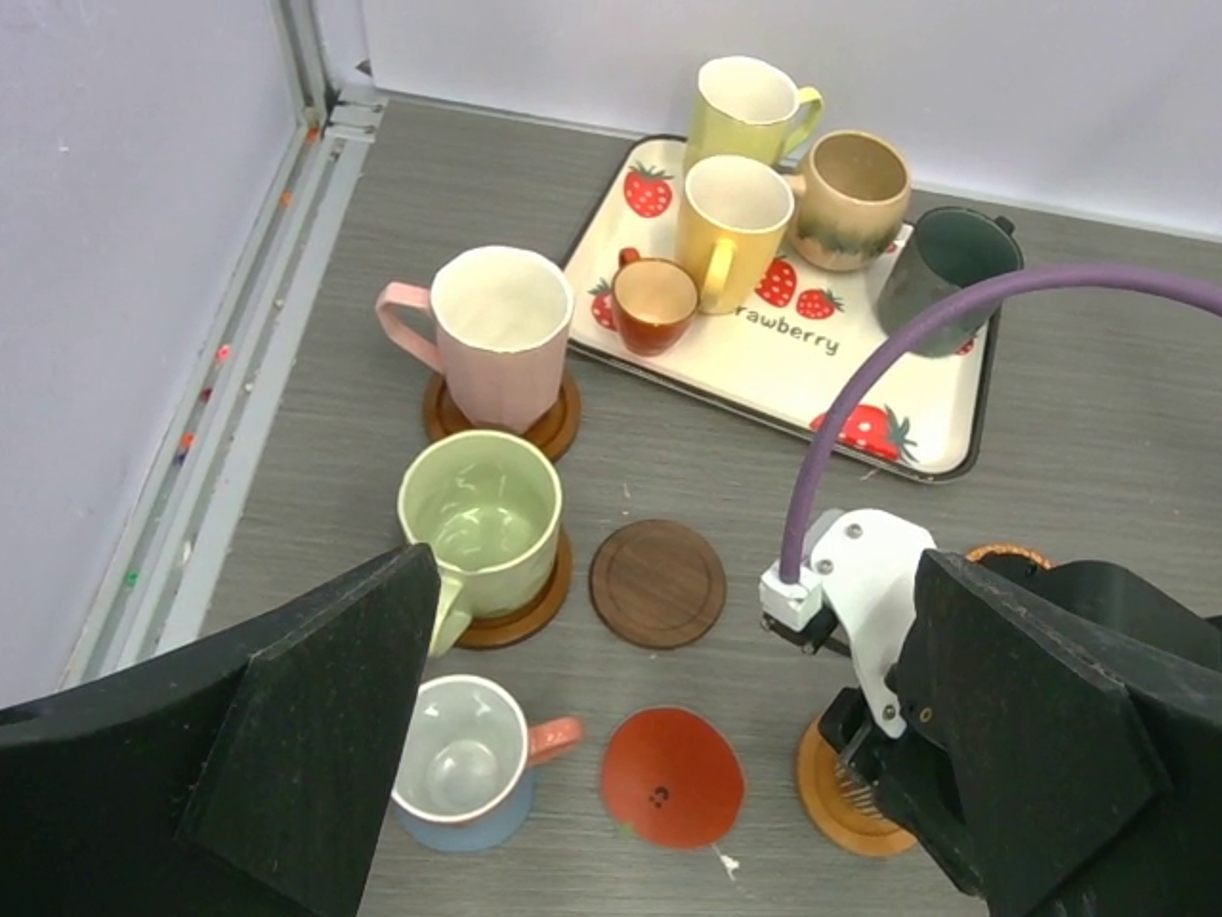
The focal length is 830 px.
Prompt: What's the minimum gripper opening that fits around the brown coaster located at [657, 587]?
Response: That'd be about 8.9 centimetres.

Prompt: What's the minimum gripper opening that fits around the pale yellow cup located at [737, 209]?
Response: That'd be about 7.5 centimetres.

Prompt: What's the minimum gripper opening that fits around the orange-brown cup located at [652, 285]?
Response: That'd be about 6.0 centimetres.

Prompt: Give an estimate of the distance between the white strawberry tray located at [764, 362] and the brown coaster located at [657, 587].
Response: Just about 21.2 centimetres.

Prompt: nearer the camera? the brown coaster located at [657, 587] or the pale yellow cup located at [737, 209]
Response: The brown coaster, by the look of it.

